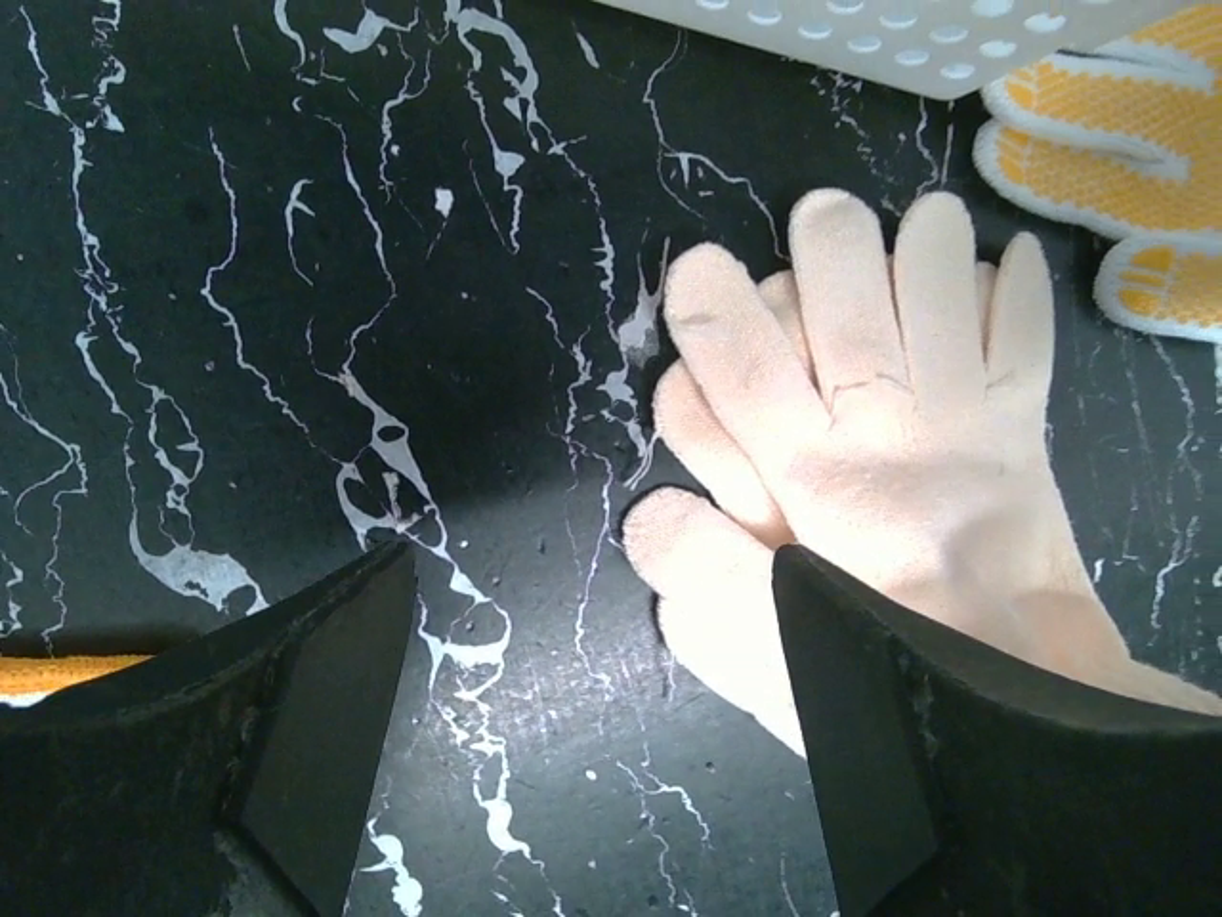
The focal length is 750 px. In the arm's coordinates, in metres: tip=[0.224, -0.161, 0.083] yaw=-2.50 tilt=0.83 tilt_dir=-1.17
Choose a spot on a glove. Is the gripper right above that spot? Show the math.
Glove: pixel (1100, 142)
Going straight down, the gripper lands at: (532, 511)
Offset right in the picture ≈ 0.178 m
Offset up in the picture ≈ 0.114 m
Picture right, in the arm's axes = (cos(yaw), sin(yaw)) = (cos(-2.50), sin(-2.50)) = (-0.801, -0.598)
Picture up, in the arm's axes = (-sin(yaw), cos(yaw)) = (0.598, -0.801)
Move = offset right × picture right + offset up × picture up = 0.178 × (-0.801, -0.598) + 0.114 × (0.598, -0.801) = (-0.074, -0.198) m
Goal = tip + move = (0.224, -0.161) + (-0.074, -0.198) = (0.150, -0.359) m
Distance to move = √((-0.074)² + (-0.198)²) = 0.211 m
Lined up (within 0.02 m)? 0.211 ≥ 0.02, so no
